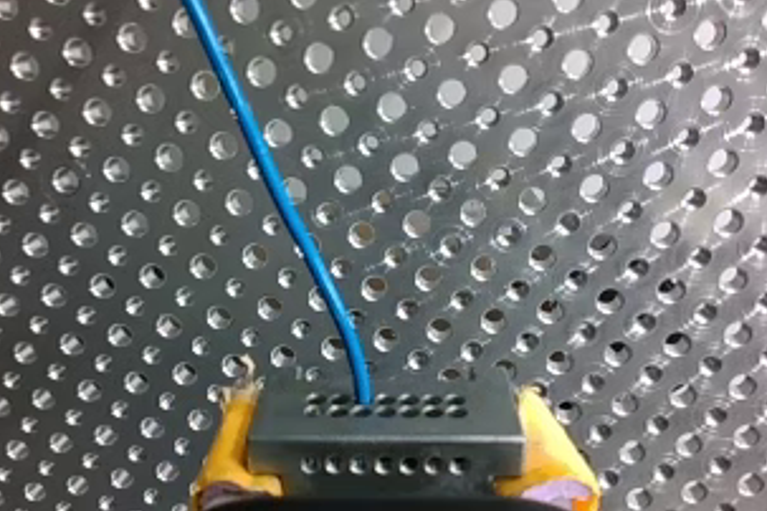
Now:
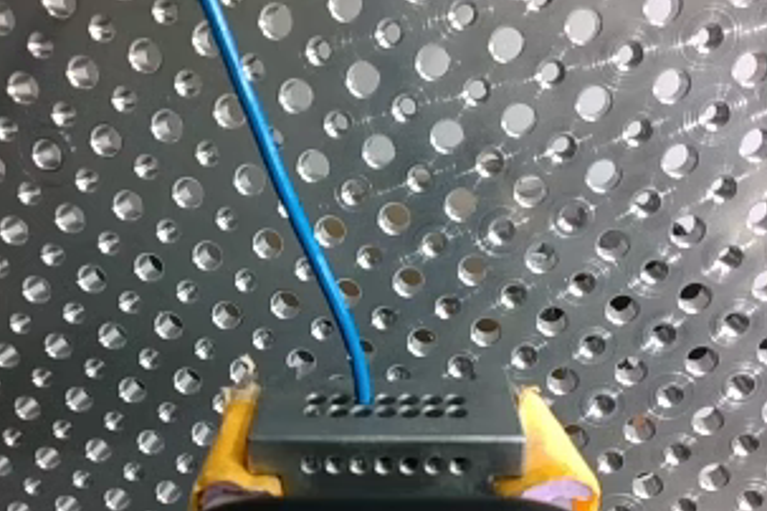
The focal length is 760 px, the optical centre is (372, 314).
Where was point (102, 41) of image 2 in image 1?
[114, 86]
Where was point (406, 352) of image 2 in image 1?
[372, 348]
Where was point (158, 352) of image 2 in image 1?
[159, 349]
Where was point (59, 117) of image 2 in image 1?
[76, 149]
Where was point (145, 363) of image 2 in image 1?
[148, 358]
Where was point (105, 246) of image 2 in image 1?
[114, 258]
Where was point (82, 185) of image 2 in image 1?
[95, 207]
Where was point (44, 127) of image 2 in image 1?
[63, 157]
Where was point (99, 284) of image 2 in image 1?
[109, 291]
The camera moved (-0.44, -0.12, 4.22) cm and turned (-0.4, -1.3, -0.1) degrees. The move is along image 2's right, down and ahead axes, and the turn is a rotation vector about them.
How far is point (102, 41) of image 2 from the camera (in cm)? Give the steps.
In image 1: (114, 86)
Lens distortion: small
With the camera's turn undone = (114, 86) rotated by (0.4, 1.3, 0.1) degrees = (133, 81)
Shift in y = 81 - 41 = 40 px
Pixels from centre = 81 - 314 = -233 px
Depth = (focal length · move down - pixels from centre · move ahead) / shift = (760 · (-0.12) - (-233) · 4.22) / 40 = (-91.2 - (-983.26)) / 40 = 892.06 / 40 = 22.3 cm
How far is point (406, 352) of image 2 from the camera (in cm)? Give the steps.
In image 1: (372, 348)
Lens distortion: small
With the camera's turn undone = (372, 348) rotated by (0.4, 1.3, 0.1) degrees = (389, 343)
Shift in x = 389 - 406 = -17 px
Pixels from centre = 389 - 372 = 17 px
Depth = (focal length · move right - pixels from centre · move ahead) / shift = (760 · (-0.44) - 17 · 4.22) / (-17) = (-334.4 - 71.74) / (-17) = -406.14 / (-17) = 23.9 cm
